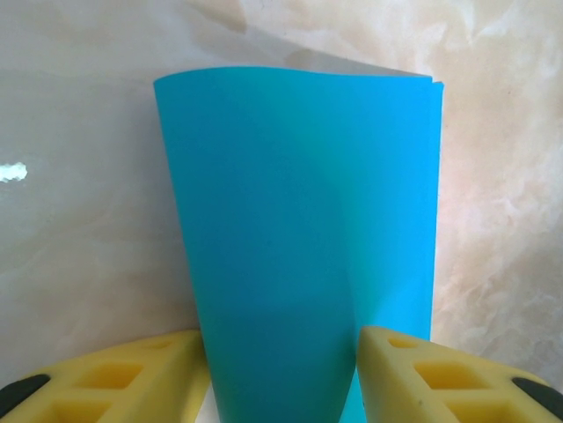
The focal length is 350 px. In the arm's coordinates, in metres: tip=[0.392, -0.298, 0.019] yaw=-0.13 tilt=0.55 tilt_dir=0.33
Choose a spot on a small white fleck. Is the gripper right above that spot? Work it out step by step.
Small white fleck: at (20, 174)
Going straight down, the gripper lands at: (278, 341)
Offset right in the picture ≈ -0.052 m
Offset up in the picture ≈ 0.047 m
Picture right, in the arm's axes = (cos(yaw), sin(yaw)) = (cos(-0.13), sin(-0.13)) = (0.992, -0.130)
Picture up, in the arm's axes = (-sin(yaw), cos(yaw)) = (0.130, 0.992)
Move = offset right × picture right + offset up × picture up = -0.052 × (0.992, -0.130) + 0.047 × (0.130, 0.992) = (-0.045, 0.053) m
Target = tip + move = (0.392, -0.298) + (-0.045, 0.053) = (0.347, -0.245) m
Distance to move = √((-0.045)² + 0.053²) = 0.070 m
Lined up (within 0.02 m)? 0.070 ≥ 0.02, so no
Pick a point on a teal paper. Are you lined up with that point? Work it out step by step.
Teal paper: at (303, 172)
Going straight down, the gripper lands at: (278, 341)
Offset right in the picture ≈ 0.006 m
Offset up in the picture ≈ 0.045 m
Picture right, in the arm's axes = (cos(yaw), sin(yaw)) = (cos(-0.13), sin(-0.13)) = (0.992, -0.130)
Picture up, in the arm's axes = (-sin(yaw), cos(yaw)) = (0.130, 0.992)
Move = offset right × picture right + offset up × picture up = 0.006 × (0.992, -0.130) + 0.045 × (0.130, 0.992) = (0.012, 0.044) m
Target = tip + move = (0.392, -0.298) + (0.012, 0.044) = (0.404, -0.254) m
Distance to move = √(0.012² + 0.044²) = 0.046 m
Lined up (within 0.02 m)? 0.046 ≥ 0.02, so no
